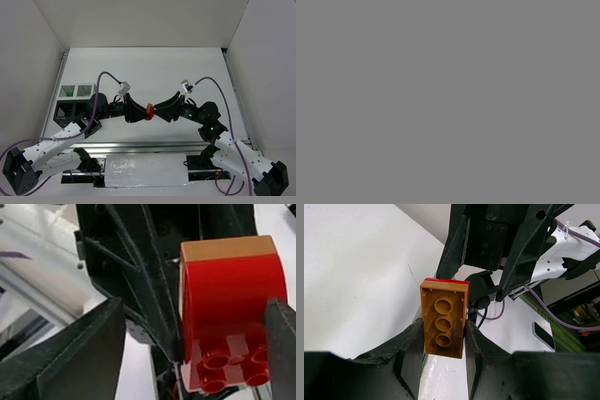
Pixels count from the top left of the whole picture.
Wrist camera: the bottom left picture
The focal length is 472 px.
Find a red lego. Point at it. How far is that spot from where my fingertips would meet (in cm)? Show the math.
Where the fingertips would meet: at (193, 309), depth ≈ 14.9 cm
Red lego: at (232, 312), depth ≈ 14.8 cm
Forward = object depth - fingertip depth = 14.8 - 14.9 = -0.1 cm
Right of the fingertips ≈ 1.2 cm
Down from the fingertips ≈ 0.1 cm
Total distance = √(forward² + right² + down²) = √((-0.1)² + 1.2² + 0.1²) = 1.2 cm
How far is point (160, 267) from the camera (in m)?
0.18
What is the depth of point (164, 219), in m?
0.24
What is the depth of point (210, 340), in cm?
15.1
